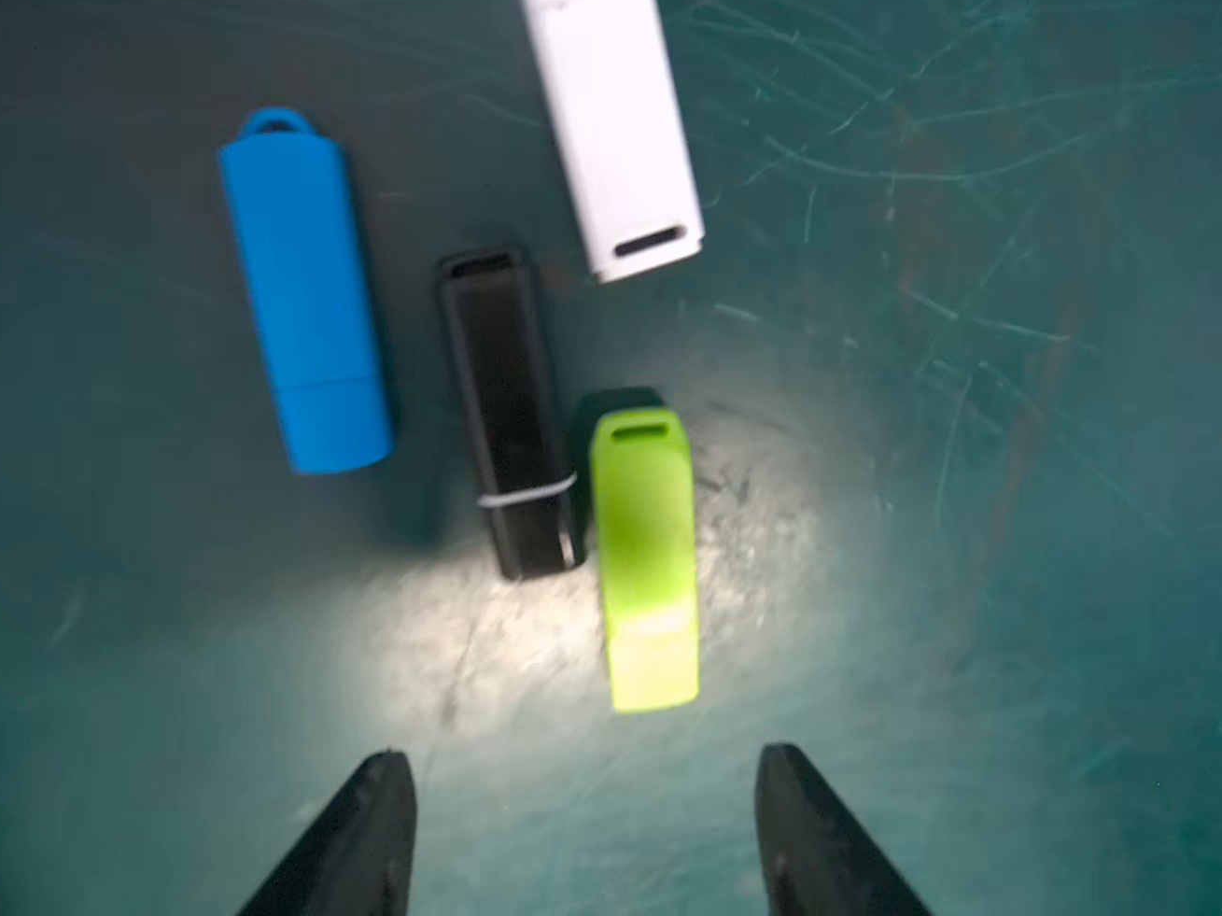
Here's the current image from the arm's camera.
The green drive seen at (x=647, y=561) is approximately 2 cm in width.
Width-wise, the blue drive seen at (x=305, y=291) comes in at 2 cm.
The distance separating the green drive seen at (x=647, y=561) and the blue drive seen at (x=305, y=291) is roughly 8 cm.
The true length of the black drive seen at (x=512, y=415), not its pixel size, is 6 cm.
